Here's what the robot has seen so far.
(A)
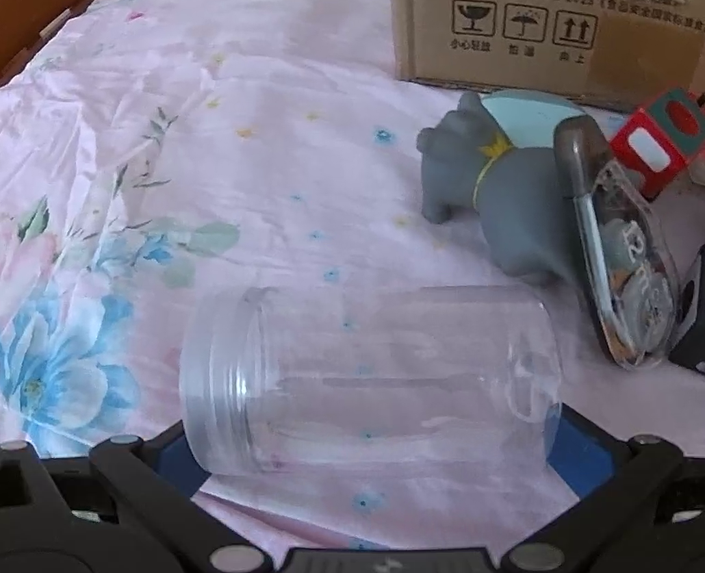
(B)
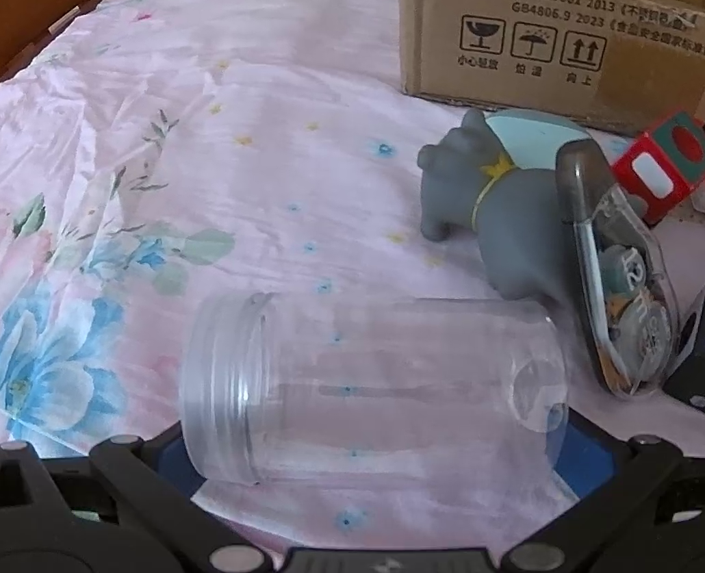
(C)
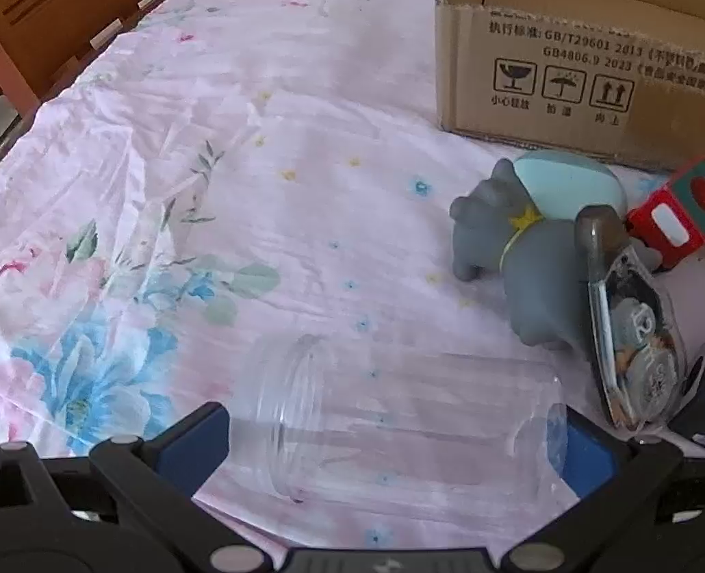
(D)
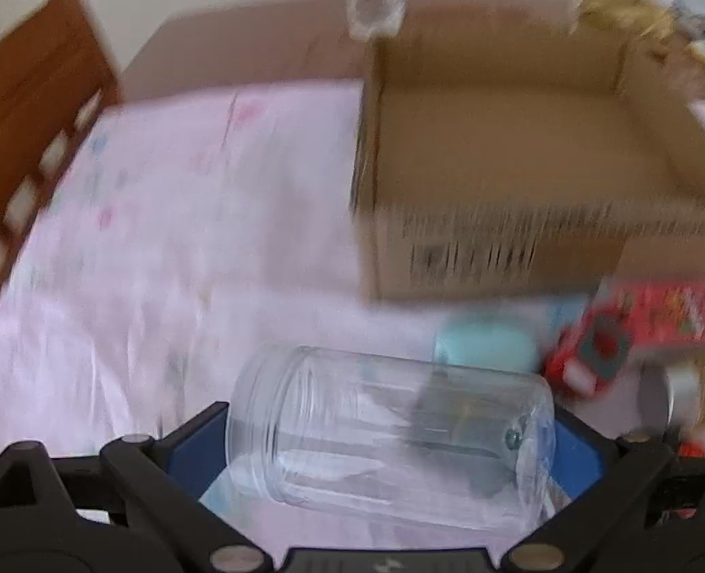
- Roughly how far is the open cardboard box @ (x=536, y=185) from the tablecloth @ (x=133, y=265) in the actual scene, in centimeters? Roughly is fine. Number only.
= 30
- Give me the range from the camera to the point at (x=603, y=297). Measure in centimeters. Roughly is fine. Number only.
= 28
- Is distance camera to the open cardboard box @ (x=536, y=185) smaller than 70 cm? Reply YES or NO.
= YES
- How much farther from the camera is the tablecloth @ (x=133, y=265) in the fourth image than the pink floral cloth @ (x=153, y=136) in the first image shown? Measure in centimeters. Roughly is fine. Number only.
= 11
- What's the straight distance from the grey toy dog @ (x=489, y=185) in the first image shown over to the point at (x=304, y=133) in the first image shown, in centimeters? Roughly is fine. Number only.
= 10
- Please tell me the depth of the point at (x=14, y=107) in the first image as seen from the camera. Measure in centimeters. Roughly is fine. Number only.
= 28
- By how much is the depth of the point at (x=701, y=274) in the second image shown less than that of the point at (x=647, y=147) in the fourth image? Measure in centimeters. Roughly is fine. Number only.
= 19
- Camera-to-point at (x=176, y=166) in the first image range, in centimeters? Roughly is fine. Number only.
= 22
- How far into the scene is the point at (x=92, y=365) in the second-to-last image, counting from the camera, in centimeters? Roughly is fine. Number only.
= 20
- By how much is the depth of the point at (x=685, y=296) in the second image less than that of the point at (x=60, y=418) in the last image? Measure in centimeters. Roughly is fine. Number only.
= 10
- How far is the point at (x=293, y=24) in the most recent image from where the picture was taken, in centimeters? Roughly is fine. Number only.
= 59
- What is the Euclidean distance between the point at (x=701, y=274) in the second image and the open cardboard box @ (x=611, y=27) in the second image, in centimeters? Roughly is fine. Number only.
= 12
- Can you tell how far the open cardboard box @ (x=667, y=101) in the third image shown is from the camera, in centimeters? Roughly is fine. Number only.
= 20
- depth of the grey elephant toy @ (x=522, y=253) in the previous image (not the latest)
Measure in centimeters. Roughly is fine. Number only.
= 17
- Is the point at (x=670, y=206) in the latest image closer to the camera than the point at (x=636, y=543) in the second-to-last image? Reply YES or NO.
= NO
